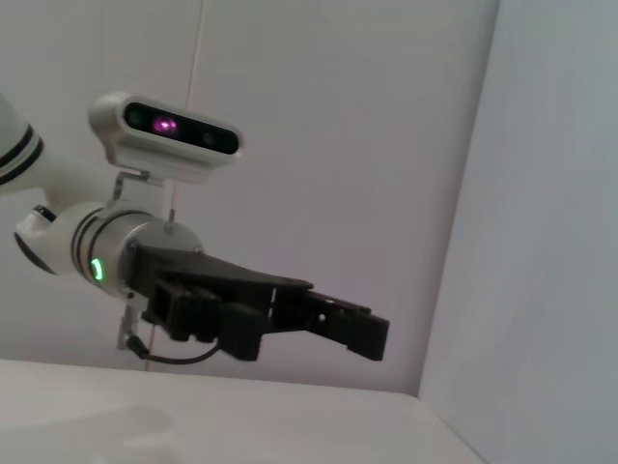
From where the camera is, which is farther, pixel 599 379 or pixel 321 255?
pixel 321 255

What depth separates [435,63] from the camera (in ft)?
2.426

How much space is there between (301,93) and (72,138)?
264mm

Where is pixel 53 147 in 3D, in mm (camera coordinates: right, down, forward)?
(-289, -95, 650)

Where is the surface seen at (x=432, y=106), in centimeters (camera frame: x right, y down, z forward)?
(14.9, -16.2, 74.9)

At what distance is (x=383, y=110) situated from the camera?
733 millimetres

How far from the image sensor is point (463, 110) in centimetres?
76.1

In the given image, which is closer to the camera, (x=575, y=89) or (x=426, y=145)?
(x=575, y=89)

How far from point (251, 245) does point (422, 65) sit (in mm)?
310

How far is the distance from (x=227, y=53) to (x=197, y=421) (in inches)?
16.07

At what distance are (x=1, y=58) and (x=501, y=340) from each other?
619 mm

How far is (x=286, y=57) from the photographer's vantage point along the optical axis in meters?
0.689

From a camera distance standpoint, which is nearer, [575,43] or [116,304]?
[575,43]

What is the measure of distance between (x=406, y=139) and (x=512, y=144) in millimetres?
131

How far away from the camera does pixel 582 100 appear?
0.586 metres

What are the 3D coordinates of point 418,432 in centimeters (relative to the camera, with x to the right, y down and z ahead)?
(12.4, 23.8, 70.7)

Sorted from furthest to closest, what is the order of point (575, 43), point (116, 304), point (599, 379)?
point (116, 304)
point (575, 43)
point (599, 379)

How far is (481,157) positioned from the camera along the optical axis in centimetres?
73.9

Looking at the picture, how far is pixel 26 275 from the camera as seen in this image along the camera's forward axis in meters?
0.674

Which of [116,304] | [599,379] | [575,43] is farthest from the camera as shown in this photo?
[116,304]

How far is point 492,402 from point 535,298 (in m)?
0.134

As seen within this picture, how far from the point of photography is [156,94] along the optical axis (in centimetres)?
66.1

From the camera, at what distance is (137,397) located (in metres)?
0.647
